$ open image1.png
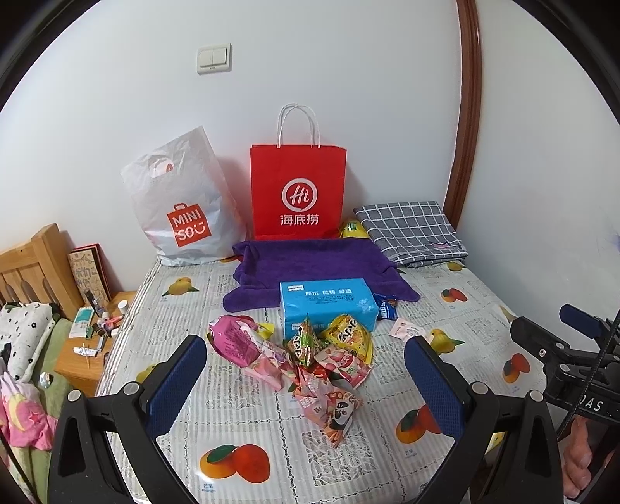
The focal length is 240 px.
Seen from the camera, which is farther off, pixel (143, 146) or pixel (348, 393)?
That's pixel (143, 146).
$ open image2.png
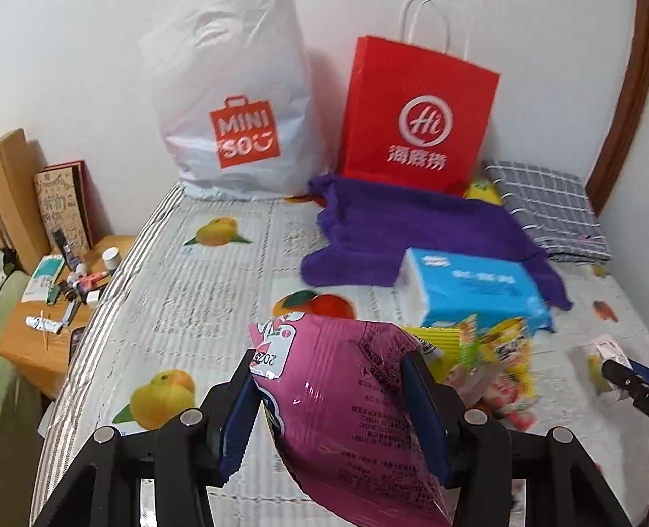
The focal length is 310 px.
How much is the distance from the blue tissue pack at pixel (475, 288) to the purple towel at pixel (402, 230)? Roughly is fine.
My estimate is 19 centimeters.
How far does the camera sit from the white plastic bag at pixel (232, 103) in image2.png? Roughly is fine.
Estimated at 35 centimeters.
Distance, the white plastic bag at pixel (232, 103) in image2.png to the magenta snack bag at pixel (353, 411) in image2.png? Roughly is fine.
Somewhere around 38 centimeters.
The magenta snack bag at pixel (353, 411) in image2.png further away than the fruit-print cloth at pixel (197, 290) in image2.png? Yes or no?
No
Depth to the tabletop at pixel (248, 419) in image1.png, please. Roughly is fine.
Estimated at 25 centimeters.
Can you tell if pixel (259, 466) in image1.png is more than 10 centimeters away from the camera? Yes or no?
Yes
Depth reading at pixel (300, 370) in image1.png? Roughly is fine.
It's 28 centimeters away.
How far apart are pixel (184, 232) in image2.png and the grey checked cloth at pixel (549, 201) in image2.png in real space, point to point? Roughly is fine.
69 centimeters
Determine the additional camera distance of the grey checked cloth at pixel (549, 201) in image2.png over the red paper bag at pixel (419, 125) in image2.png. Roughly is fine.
Around 11 centimeters deeper.
